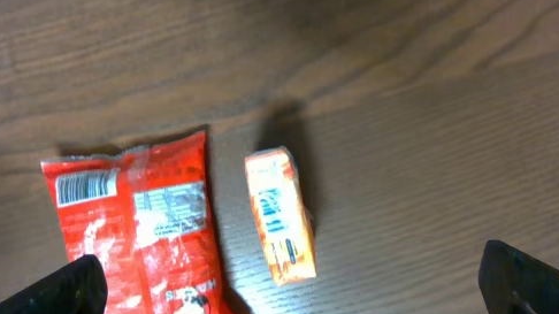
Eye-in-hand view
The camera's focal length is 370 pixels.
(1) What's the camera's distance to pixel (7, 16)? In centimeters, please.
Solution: 26.4 cm
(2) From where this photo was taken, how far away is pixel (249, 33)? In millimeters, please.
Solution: 257 mm
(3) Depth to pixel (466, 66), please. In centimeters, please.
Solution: 25.2 cm
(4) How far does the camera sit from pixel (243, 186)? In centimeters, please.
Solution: 26.2 cm
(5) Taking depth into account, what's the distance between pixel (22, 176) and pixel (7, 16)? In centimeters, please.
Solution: 11.5 cm
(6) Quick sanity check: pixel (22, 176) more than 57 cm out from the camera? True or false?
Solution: false
